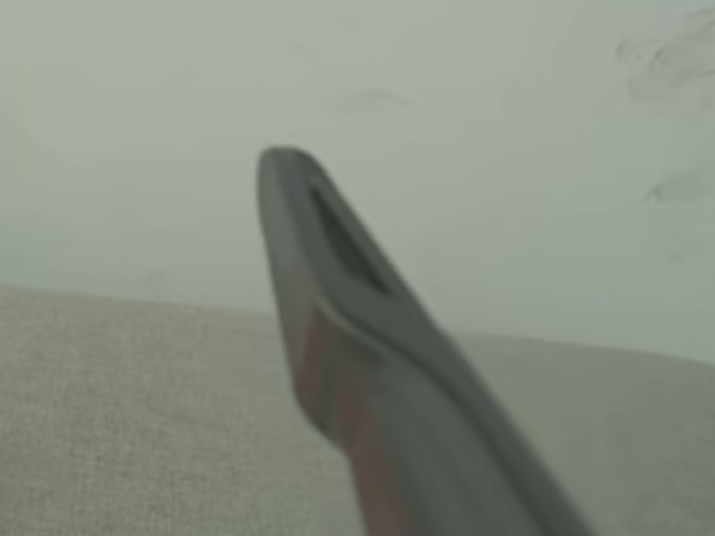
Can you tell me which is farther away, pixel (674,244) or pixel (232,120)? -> pixel (674,244)
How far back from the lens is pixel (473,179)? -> 66.2 cm
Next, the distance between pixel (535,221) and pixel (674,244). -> 9.7 cm
